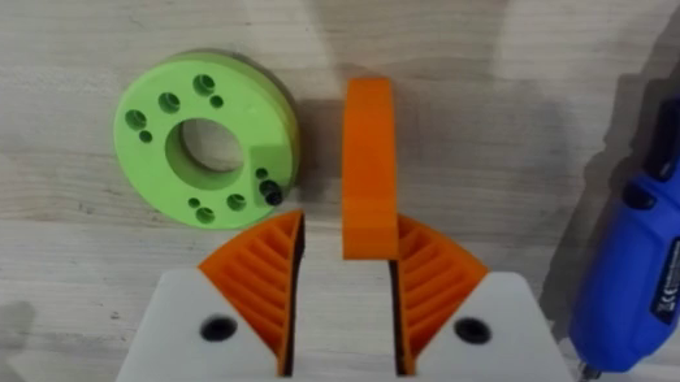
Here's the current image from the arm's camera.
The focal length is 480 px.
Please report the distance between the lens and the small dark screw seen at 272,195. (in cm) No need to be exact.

24 centimeters

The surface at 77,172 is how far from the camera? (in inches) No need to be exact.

10 inches

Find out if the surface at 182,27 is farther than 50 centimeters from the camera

no

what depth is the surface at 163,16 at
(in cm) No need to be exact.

22 centimeters

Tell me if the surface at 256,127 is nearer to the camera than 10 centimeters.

no

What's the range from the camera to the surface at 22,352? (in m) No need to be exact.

0.33 meters

